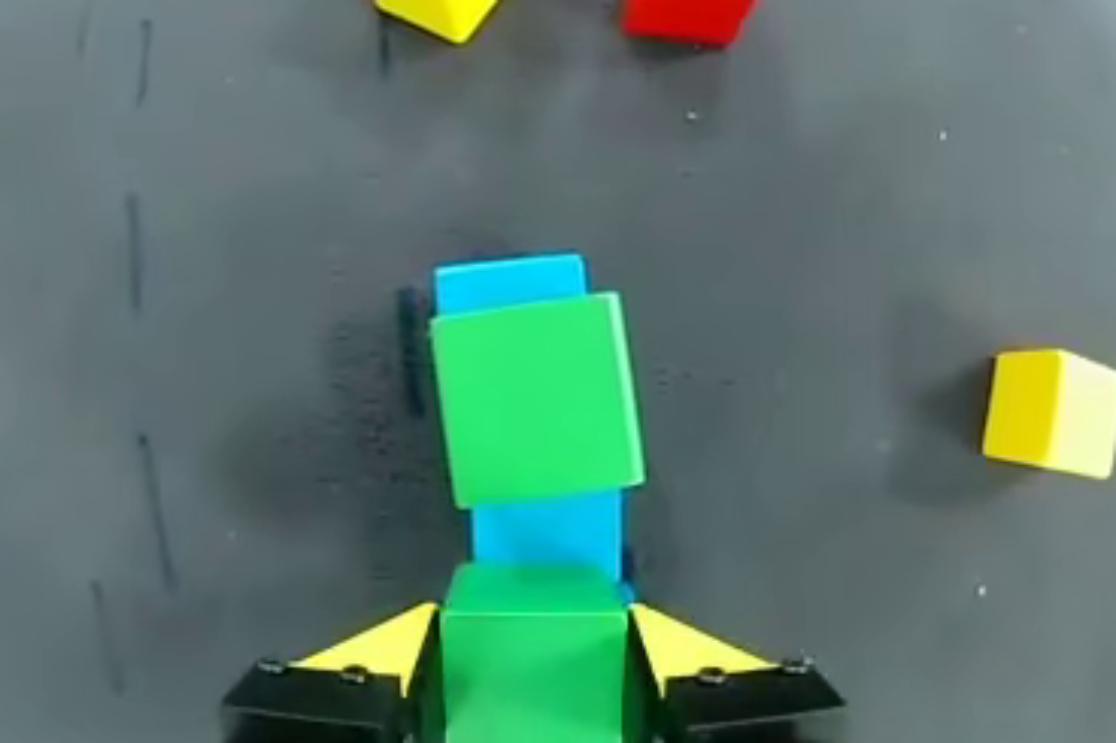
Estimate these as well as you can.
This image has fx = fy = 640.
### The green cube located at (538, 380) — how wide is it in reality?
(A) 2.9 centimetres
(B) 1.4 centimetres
A

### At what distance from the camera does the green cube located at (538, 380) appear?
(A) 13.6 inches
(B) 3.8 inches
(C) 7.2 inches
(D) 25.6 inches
B

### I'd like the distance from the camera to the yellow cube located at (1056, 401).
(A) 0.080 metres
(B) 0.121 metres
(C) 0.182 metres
B

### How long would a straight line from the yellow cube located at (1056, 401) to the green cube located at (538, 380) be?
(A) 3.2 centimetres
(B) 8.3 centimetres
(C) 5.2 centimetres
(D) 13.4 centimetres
D

